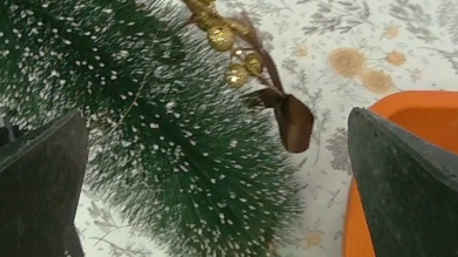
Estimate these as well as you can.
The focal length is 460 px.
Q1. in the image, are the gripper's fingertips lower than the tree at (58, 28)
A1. Yes.

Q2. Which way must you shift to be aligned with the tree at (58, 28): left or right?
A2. left

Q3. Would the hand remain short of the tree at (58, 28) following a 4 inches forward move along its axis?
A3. No.

